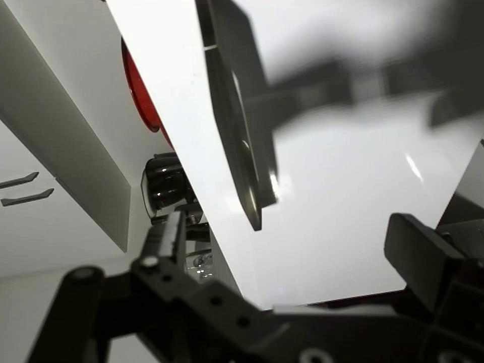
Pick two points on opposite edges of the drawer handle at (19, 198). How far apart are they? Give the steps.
True size ≈ 15.6 cm
Edges: (1, 203), (52, 192)
Size in pixels = sqrt((52 - 1)^2 + (203 - 192)^2) = 52 px
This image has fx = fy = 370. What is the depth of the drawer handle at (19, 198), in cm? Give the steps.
Depth = focal length * true size / size in pixels = 370 * 15.6 / 52 = 111.0 cm
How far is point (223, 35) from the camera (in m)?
0.169
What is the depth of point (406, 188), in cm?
28.6
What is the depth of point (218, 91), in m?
0.182
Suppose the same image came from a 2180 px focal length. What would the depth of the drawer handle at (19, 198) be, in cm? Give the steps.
Depth = focal length * true size / size in pixels = 2180 * 15.6 / 52 = 654.0 cm
